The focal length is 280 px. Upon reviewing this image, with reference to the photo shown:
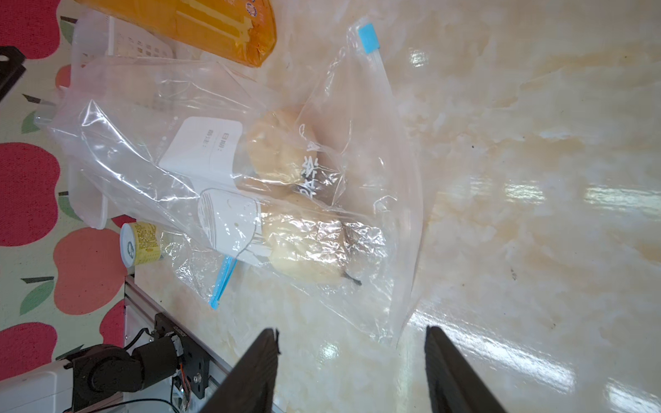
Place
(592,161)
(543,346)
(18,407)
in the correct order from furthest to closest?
(18,407) → (543,346) → (592,161)

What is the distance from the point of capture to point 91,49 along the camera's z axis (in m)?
0.587

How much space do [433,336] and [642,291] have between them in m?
0.156

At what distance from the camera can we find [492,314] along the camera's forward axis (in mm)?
206

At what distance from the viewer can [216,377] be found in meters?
0.474

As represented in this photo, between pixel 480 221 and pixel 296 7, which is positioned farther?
pixel 296 7

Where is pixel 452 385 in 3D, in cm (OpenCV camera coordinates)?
(3.3, 4.4, 7.6)

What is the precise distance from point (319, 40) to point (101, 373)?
0.524m

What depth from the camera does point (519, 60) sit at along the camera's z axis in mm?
184

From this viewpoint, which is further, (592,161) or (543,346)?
(543,346)

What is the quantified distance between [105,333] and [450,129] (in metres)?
0.899

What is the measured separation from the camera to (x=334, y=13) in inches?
11.21

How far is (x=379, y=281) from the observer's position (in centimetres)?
26.7

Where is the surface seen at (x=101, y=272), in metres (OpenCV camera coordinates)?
(-0.542, 0.142, 0.714)

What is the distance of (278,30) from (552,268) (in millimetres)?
364

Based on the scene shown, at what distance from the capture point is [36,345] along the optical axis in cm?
65.2

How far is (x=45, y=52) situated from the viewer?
22.63 inches
